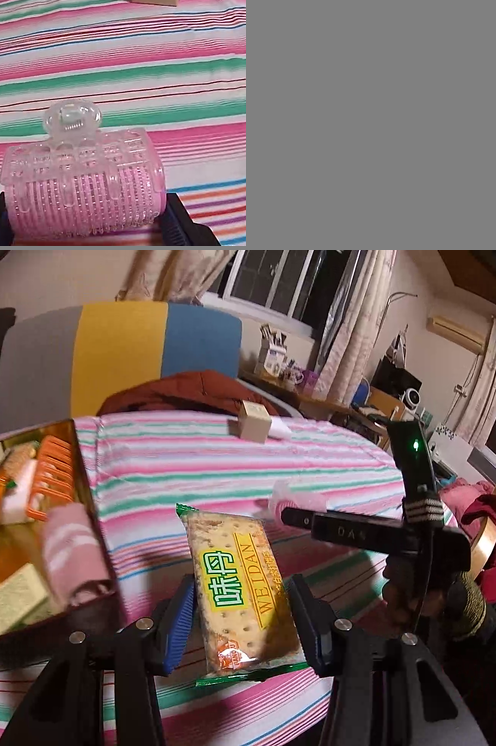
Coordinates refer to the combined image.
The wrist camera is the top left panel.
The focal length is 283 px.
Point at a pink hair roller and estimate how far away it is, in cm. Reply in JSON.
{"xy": [84, 191], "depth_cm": 10.0}
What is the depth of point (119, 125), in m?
0.17
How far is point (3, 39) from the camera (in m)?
0.27
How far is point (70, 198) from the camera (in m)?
0.10
